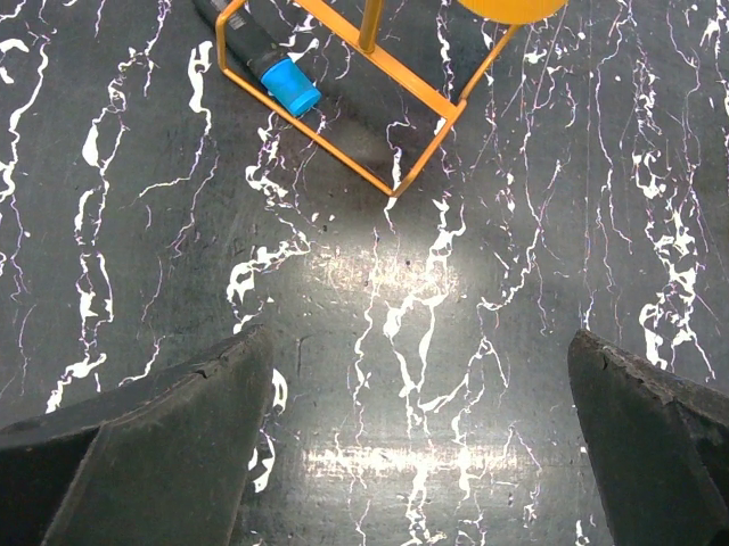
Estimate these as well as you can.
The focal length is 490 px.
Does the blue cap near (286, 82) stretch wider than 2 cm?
yes

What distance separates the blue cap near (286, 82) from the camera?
33.5 cm or so.

